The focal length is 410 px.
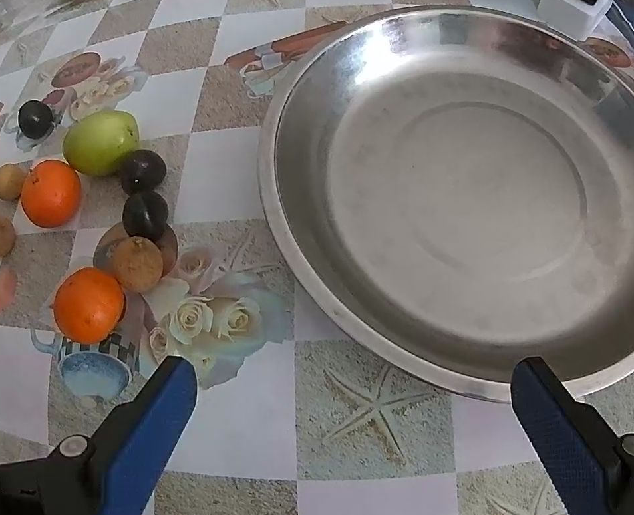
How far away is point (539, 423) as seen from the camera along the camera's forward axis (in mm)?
86

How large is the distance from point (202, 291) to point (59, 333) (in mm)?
88

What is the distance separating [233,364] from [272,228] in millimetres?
63

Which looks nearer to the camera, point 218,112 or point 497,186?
point 497,186

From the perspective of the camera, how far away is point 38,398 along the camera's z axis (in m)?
0.173

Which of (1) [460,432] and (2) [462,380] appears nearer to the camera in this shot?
(2) [462,380]

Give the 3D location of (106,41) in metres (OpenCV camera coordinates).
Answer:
(-0.188, -0.185, 0.286)

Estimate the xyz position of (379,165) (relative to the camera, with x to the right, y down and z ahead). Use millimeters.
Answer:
(33, -49, 209)

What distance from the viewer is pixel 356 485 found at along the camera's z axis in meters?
0.150

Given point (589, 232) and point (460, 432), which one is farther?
point (589, 232)

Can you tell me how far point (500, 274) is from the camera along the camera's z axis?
18.0 cm

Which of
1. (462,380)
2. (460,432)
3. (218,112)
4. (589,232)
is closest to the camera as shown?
(462,380)

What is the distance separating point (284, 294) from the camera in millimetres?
186

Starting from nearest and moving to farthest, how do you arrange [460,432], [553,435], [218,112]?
1. [553,435]
2. [460,432]
3. [218,112]

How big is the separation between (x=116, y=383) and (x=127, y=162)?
11.4cm

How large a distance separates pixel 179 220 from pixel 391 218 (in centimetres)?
11.0

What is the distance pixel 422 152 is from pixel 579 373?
13.9 cm

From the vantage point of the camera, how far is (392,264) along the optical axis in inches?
7.34

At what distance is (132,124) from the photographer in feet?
0.683

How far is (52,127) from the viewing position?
25.3 centimetres

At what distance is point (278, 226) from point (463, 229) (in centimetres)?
9.2

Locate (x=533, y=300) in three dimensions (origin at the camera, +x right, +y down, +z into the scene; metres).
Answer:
(0.102, 0.021, 0.173)

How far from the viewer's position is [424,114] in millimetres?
221
